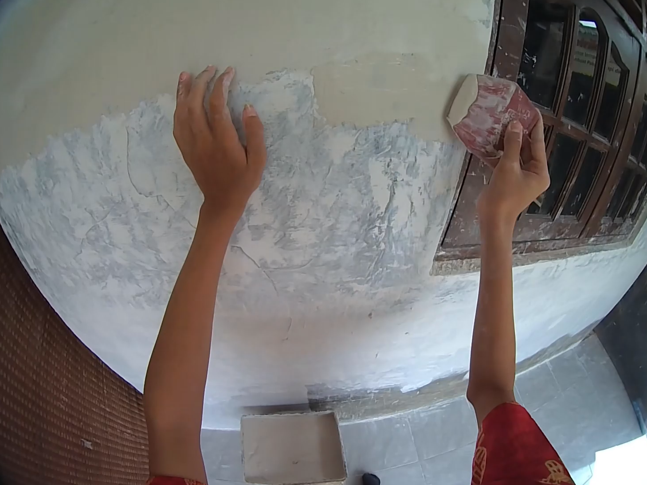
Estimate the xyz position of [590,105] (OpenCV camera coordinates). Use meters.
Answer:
(0.528, -0.279, 0.286)

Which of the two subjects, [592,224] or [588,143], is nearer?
[588,143]

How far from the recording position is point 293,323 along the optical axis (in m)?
0.513

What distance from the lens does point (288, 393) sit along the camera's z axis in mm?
812

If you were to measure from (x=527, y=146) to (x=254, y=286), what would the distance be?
0.438m

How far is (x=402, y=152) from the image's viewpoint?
30.8 cm

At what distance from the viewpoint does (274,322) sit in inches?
19.93

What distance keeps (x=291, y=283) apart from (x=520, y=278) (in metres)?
0.526

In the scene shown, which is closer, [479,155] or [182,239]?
[479,155]

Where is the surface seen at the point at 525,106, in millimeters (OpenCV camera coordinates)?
(221, -153, 212)

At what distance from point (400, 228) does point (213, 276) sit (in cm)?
26.2

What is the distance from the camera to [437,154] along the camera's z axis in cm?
31.3

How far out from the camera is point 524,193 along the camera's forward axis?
0.742 ft

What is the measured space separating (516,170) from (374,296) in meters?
0.324

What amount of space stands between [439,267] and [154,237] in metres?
0.490

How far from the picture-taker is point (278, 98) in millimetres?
252

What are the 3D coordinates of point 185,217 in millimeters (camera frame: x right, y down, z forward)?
(-186, -33, 332)

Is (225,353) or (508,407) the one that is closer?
(508,407)

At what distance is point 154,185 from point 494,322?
45.3 centimetres

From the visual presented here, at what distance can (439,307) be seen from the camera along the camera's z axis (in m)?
0.539

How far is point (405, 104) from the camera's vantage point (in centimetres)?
26.9

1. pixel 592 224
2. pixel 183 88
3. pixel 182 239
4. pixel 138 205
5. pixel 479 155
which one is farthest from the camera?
pixel 592 224

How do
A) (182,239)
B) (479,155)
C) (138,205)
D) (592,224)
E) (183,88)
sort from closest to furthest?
(183,88) → (479,155) → (138,205) → (182,239) → (592,224)
